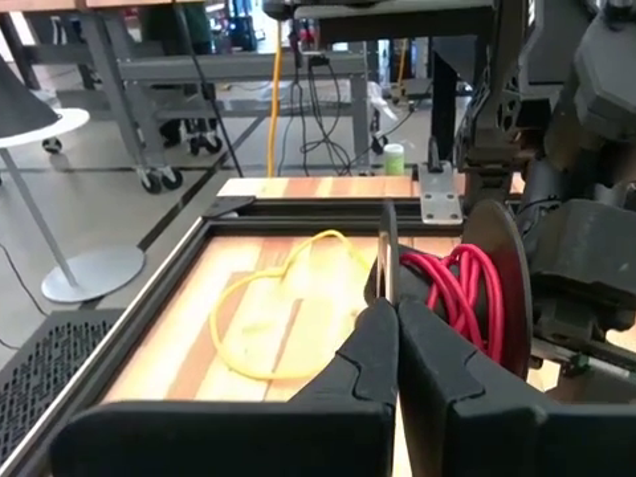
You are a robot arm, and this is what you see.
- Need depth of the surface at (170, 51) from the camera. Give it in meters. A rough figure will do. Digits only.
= 2.5
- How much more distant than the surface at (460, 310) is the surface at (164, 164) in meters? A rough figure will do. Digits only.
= 2.4
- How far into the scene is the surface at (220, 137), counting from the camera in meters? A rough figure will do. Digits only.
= 3.0
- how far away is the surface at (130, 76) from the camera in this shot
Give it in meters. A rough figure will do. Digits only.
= 2.3
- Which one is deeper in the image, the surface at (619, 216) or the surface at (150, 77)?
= surface at (150, 77)
